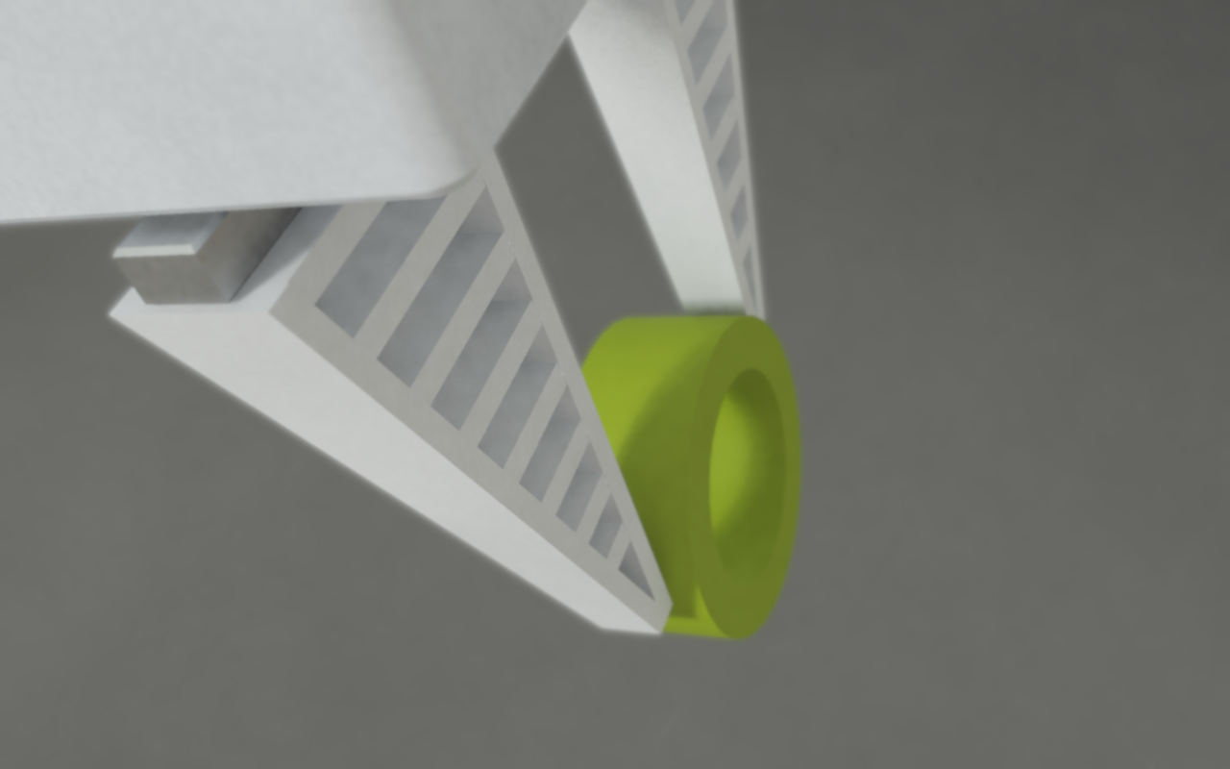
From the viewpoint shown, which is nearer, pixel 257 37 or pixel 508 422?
pixel 257 37

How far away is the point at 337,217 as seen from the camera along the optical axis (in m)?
0.109

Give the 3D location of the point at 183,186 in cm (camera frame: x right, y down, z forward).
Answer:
(-3.3, -1.5, 9.9)

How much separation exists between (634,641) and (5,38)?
33.6 centimetres

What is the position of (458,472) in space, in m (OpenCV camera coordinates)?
(-0.015, 0.009, 0.129)

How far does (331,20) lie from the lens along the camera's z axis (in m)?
0.083

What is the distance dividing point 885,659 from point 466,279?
310 mm

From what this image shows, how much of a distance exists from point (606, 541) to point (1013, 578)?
0.296m

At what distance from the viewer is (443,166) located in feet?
0.296

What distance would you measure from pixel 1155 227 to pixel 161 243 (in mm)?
490

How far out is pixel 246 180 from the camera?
9.6 cm

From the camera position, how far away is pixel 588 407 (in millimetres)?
154

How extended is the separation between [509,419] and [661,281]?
0.361 meters

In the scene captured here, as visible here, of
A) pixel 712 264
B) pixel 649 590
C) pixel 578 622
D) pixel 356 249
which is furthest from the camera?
pixel 578 622

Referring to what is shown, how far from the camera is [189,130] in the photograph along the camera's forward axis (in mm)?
94

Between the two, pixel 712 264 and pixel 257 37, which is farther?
pixel 712 264

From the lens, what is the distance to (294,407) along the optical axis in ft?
0.395

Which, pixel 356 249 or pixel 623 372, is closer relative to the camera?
pixel 356 249

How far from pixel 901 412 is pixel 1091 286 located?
10.0cm

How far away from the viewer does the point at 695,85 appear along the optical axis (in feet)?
0.589

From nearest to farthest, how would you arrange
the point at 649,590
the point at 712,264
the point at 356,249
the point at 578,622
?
the point at 356,249 → the point at 649,590 → the point at 712,264 → the point at 578,622

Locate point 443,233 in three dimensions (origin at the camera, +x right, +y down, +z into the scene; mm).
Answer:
(-16, -14, 123)

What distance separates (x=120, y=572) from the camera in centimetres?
42.1
